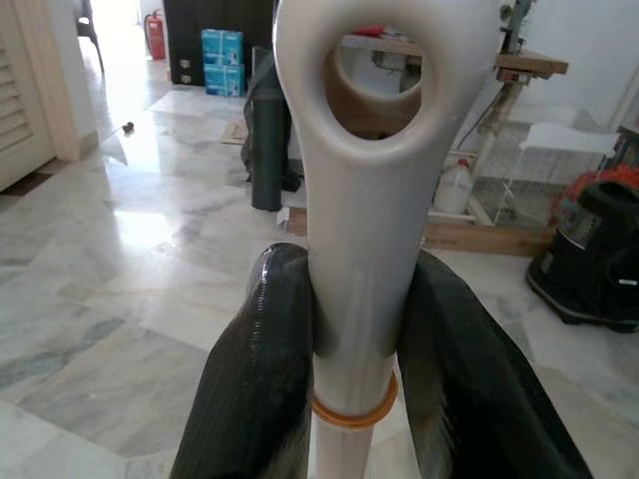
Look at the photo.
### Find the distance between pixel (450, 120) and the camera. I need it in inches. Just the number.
2.4

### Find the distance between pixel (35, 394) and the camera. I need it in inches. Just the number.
35.6

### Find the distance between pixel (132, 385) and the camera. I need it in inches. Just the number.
37.0

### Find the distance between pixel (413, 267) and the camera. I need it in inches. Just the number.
3.1

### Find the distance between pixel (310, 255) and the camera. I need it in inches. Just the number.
3.1

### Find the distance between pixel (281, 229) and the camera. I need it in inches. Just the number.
62.5

